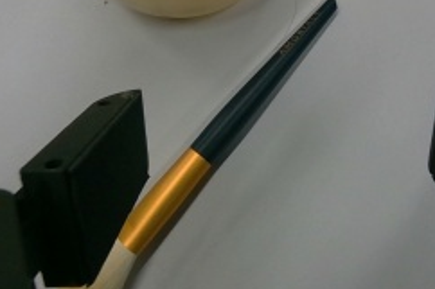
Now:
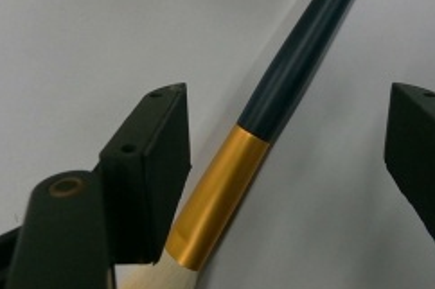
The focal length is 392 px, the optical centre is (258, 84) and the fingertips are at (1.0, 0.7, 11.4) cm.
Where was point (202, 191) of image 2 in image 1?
[153, 194]
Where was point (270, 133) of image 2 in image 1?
[213, 155]
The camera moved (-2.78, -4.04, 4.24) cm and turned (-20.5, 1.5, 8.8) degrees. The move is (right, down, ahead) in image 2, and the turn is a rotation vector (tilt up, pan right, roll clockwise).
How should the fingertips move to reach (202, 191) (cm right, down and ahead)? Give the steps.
Match in image 1: (153, 194)
Lens distortion: small
Without the rotation = (153, 194) rotated by (20.5, -1.5, -8.8) degrees = (153, 67)
Shift in y = 67 - 191 = -124 px
Pixels from centre = 67 - 84 = -17 px
Depth = (focal length * move down - pixels from centre * move ahead) / shift = (392 * (-4.04) - (-17) * 4.24) / (-124) = (-1583.68 - (-72.08)) / (-124) = -1511.6 / (-124) = 12.2 cm
Right of the camera = (x - centre x) * depth / focal length = (202 - 258) * 12.2 / 392 = -1.7 cm
Down from the camera = (y - centre y) * depth / focal length = (191 - 84) * 12.2 / 392 = 3.3 cm
Offset = (right, down, depth) - fingertips = (-1.7, 3.3, 12.2) - (1.0, 0.7, 11.4) = (-2.7, 2.6, 0.8) cm
Between the fingers? no
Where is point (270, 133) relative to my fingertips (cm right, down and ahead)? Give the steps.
Match in image 1: (213, 155)
Lens distortion: small
Without the rotation = (213, 155) rotated by (20.5, -1.5, -8.8) degrees = (203, 21)
Shift in y = 21 - 133 = -112 px
Pixels from centre = 21 - 84 = -63 px
Depth = (focal length * move down - pixels from centre * move ahead) / shift = (392 * (-4.04) - (-63) * 4.24) / (-112) = (-1583.68 - (-267.12)) / (-112) = -1316.56 / (-112) = 11.8 cm
Right of the camera = (x - centre x) * depth / focal length = (270 - 258) * 11.8 / 392 = 0.4 cm
Down from the camera = (y - centre y) * depth / focal length = (133 - 84) * 11.8 / 392 = 1.5 cm
Offset = (right, down, depth) - fingertips = (0.4, 1.5, 11.8) - (1.0, 0.7, 11.4) = (-0.6, 0.8, 0.4) cm
Between the fingers? yes
